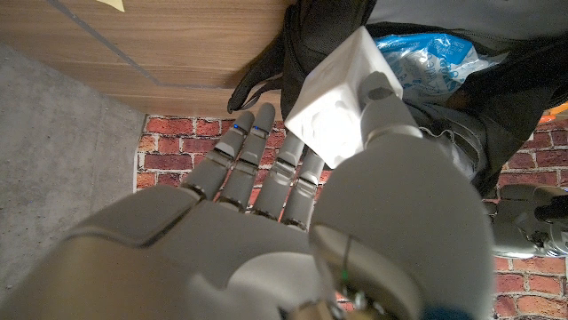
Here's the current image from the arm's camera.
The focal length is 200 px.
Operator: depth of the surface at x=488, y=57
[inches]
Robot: 10.4 inches
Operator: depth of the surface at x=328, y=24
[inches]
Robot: 7.0 inches
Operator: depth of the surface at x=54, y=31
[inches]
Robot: 14.0 inches
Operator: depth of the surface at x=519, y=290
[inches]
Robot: 28.3 inches
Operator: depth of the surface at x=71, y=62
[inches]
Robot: 17.7 inches
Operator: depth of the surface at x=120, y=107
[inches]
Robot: 26.6 inches
